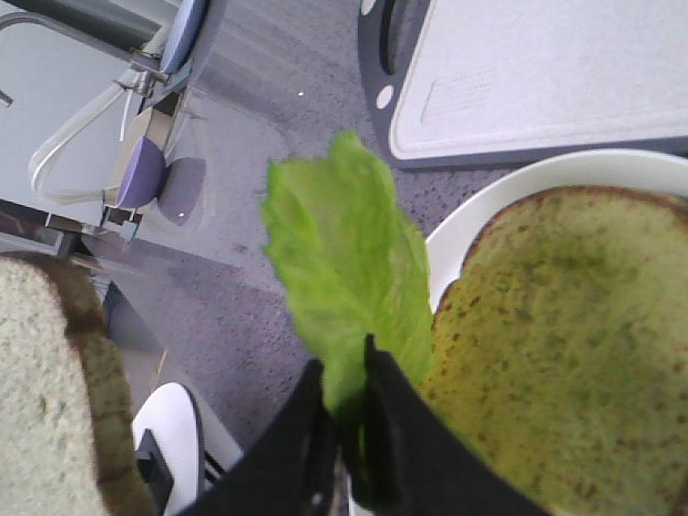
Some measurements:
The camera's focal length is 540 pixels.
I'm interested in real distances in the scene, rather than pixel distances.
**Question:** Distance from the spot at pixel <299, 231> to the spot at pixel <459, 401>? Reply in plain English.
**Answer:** Roughly 4.6 inches in a straight line.

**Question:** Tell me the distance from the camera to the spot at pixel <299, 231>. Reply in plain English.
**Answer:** Maybe 4.2 inches.

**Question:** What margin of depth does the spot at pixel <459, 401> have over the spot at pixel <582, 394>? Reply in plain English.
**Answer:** Estimated 1.5 inches.

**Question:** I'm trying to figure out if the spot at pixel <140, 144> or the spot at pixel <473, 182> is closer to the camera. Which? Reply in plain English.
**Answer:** Closer: the spot at pixel <473, 182>

